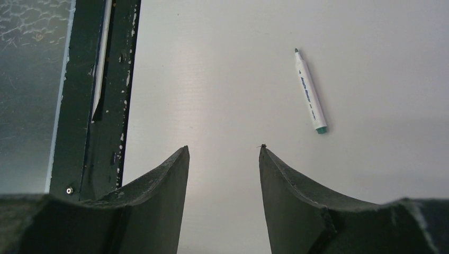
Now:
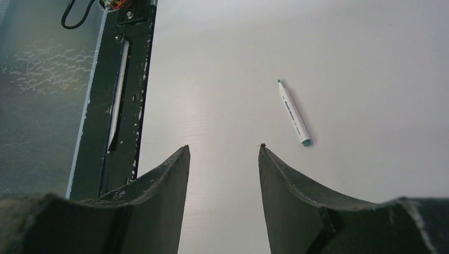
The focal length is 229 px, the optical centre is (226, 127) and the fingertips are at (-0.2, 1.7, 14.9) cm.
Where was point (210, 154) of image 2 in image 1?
[209, 134]
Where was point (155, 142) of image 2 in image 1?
[145, 113]
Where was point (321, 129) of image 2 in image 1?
[340, 116]
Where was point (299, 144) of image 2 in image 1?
[313, 131]
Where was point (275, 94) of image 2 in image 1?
[290, 67]
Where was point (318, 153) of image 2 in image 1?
[334, 142]
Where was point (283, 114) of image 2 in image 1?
[298, 93]
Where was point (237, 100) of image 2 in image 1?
[243, 70]
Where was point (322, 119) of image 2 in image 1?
[343, 103]
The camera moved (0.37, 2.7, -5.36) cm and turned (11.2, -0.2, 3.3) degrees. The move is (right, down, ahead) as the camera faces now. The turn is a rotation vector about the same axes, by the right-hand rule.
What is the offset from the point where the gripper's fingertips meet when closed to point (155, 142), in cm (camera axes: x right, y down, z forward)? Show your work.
Same point in image 1: (145, 113)
Lens distortion: small
Corrected for the turn = (145, 113) rotated by (-11.2, 0.2, -3.3) degrees = (146, 163)
Shift in y = 163 - 142 = 21 px
Pixels from centre = 163 - 127 = 36 px
Depth = (focal length × move down - pixels from centre × move ahead) / shift = (229 × 2.7 - 36 × (-5.36)) / 21 = (618.3 - (-192.96)) / 21 = 811.26 / 21 = 38.6 cm
Right of the camera = (x - centre x) × depth / focal length = (155 - 226) × 38.6 / 229 = -12.0 cm
Down from the camera = (y - centre y) × depth / focal length = (142 - 127) × 38.6 / 229 = 2.5 cm
Offset = (right, down, depth) - fingertips = (-12.0, 2.5, 38.6) - (-0.2, 1.7, 14.9) = (-11.8, 0.8, 23.7) cm
Between the fingers? no
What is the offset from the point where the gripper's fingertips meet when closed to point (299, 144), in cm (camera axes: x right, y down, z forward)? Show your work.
Same point in image 1: (313, 131)
Lens distortion: small
Corrected for the turn = (313, 131) rotated by (-11.2, 0.2, -3.3) degrees = (317, 171)
Shift in y = 171 - 144 = 27 px
Pixels from centre = 171 - 127 = 44 px
Depth = (focal length × move down - pixels from centre × move ahead) / shift = (229 × 2.7 - 44 × (-5.36)) / 27 = (618.3 - (-235.84)) / 27 = 854.14 / 27 = 31.6 cm
Right of the camera = (x - centre x) × depth / focal length = (299 - 226) × 31.6 / 229 = 10.1 cm
Down from the camera = (y - centre y) × depth / focal length = (144 - 127) × 31.6 / 229 = 2.3 cm
Offset = (right, down, depth) - fingertips = (10.1, 2.3, 31.6) - (-0.2, 1.7, 14.9) = (10.3, 0.6, 16.7) cm
Between the fingers? no
